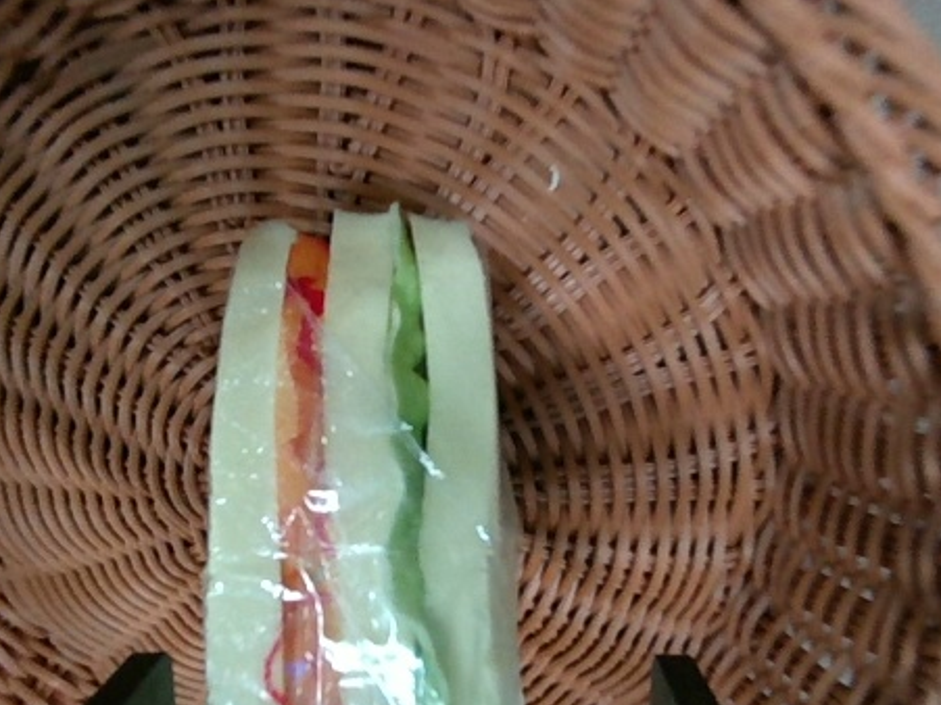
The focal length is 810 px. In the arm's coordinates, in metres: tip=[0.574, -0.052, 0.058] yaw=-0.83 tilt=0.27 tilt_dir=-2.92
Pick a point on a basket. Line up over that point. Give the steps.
Basket: pixel (787, 420)
Where the gripper would land: (419, 666)
Offset right in the image: about 0.075 m
Offset up in the image: about 0.039 m
Image right, in the arm's axes = (cos(yaw), sin(yaw)) = (cos(-0.83), sin(-0.83)) = (0.675, -0.738)
Image up, in the arm's axes = (-sin(yaw), cos(yaw)) = (0.738, 0.675)
Move = offset right * image right + offset up * image up = 0.075 * (0.675, -0.738) + 0.039 * (0.738, 0.675) = (0.079, -0.029) m
New position = tip + move = (0.574, -0.052) + (0.079, -0.029) = (0.653, -0.081) m
Length of the move = sqrt(0.079^2 + (-0.029)^2) = 0.084 m
Lined up already (within 0.02 m)? 0.084 >= 0.02, so no
